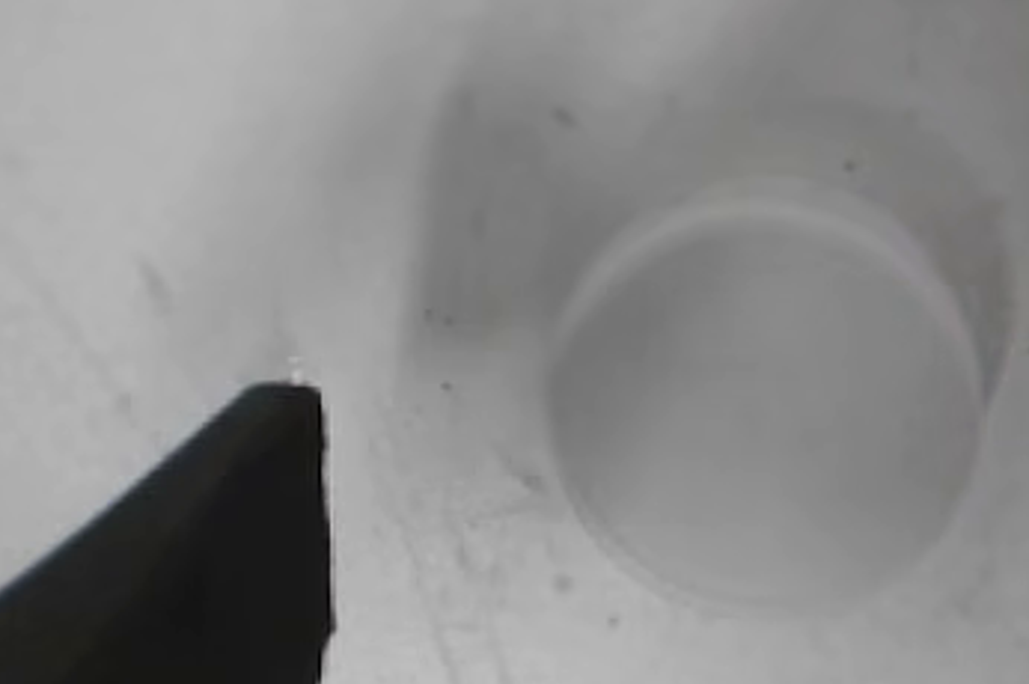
### What would you say the width of the cap is?
A. 1.6 inches
B. 2.5 inches
C. 3.8 inches
A

### Camera-to-cap range?
A. 2.6 inches
B. 7.7 inches
C. 5.4 inches
D. 3.7 inches
C

